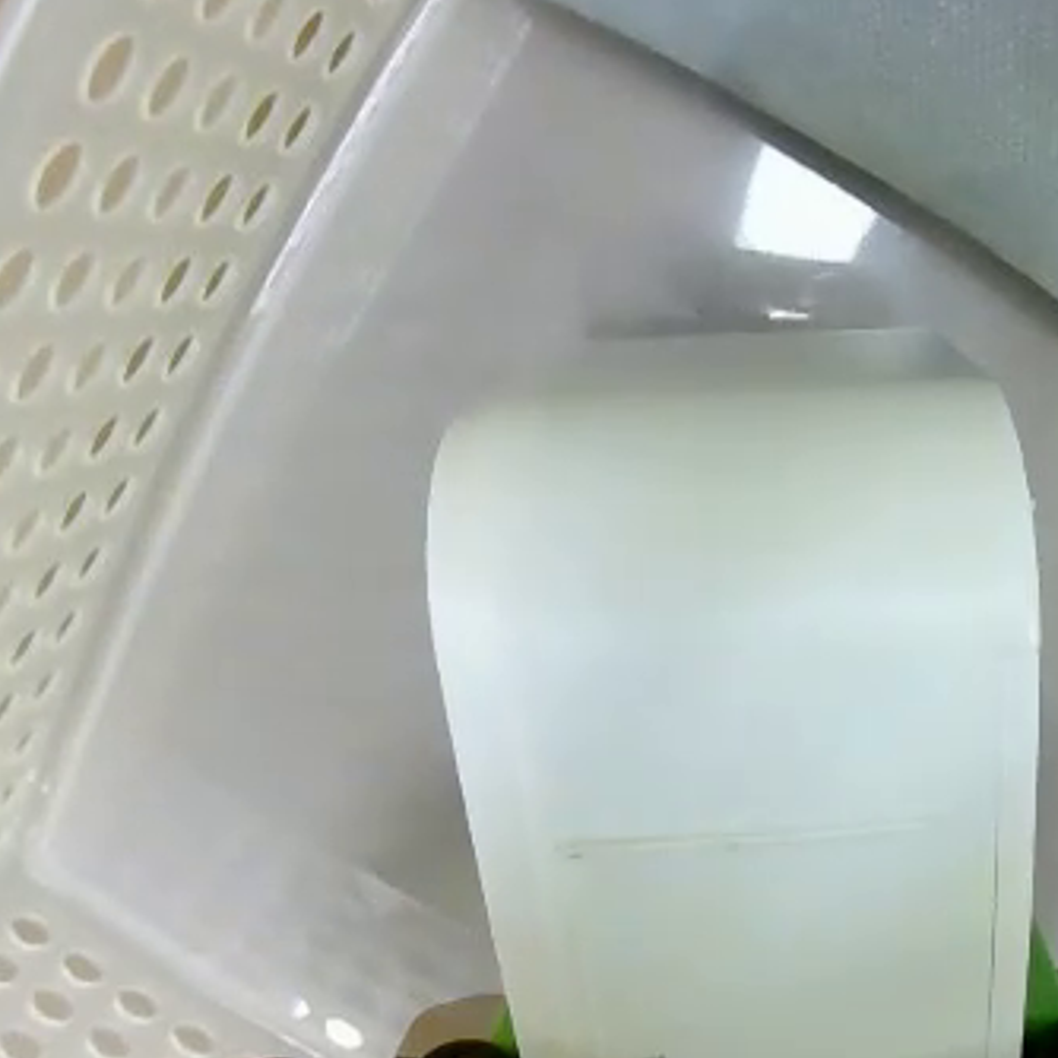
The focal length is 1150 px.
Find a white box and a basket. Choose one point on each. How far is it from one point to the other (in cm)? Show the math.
White box: at (726, 717), depth ≈ 8.5 cm
Basket: at (14, 464), depth ≈ 12.6 cm
Offset in the image plane ≈ 9.0 cm
Depth offset = 12.6 - 8.5 = 4.1 cm
Straight-line distance = sqrt(offset in the image plane^2 + depth offset^2) = sqrt(9.0^2 + 4.1^2) = 9.9 cm
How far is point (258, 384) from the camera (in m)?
0.168
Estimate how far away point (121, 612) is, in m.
0.176
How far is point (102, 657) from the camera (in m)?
0.178
